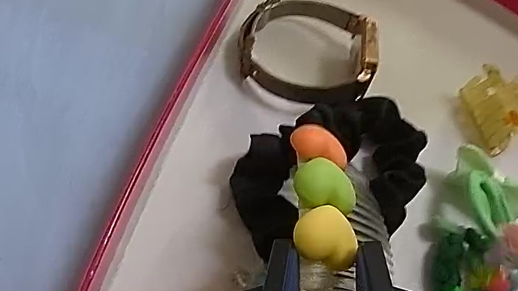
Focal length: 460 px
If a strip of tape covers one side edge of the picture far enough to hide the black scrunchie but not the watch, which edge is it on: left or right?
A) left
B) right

A

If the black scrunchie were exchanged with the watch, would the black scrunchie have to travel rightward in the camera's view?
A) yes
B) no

A

